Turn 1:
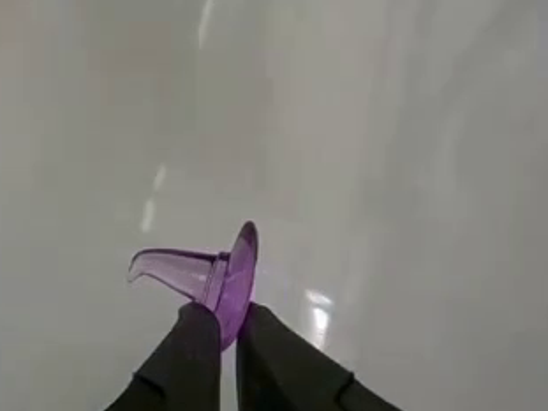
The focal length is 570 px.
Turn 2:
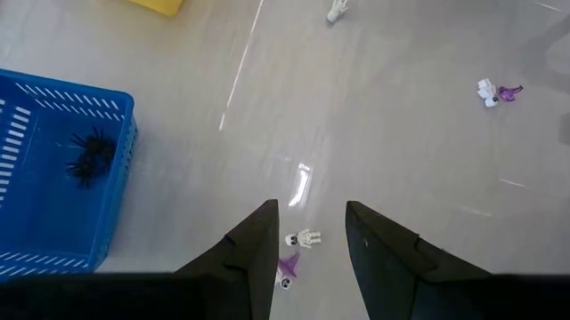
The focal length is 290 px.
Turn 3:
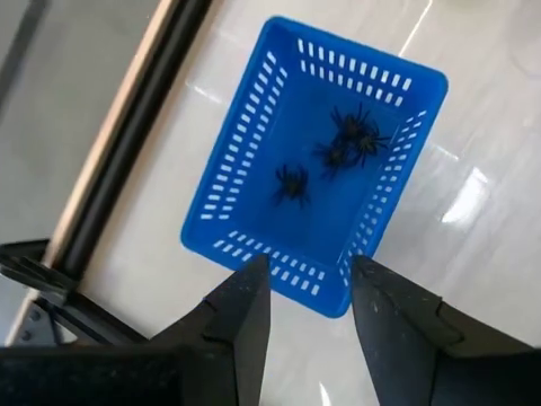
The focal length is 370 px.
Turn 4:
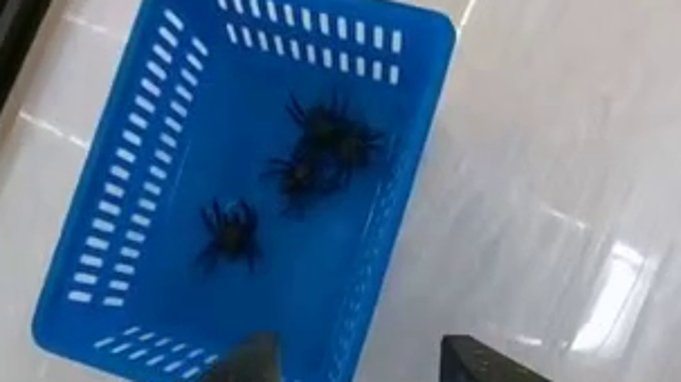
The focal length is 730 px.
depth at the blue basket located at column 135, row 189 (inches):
11.3
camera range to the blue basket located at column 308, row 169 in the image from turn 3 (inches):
10.6
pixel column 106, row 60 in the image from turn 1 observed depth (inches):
10.8
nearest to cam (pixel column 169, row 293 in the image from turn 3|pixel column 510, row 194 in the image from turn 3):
pixel column 510, row 194 in the image from turn 3
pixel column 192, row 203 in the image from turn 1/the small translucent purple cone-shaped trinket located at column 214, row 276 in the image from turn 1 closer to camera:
small translucent purple cone-shaped trinket located at column 214, row 276 in the image from turn 1
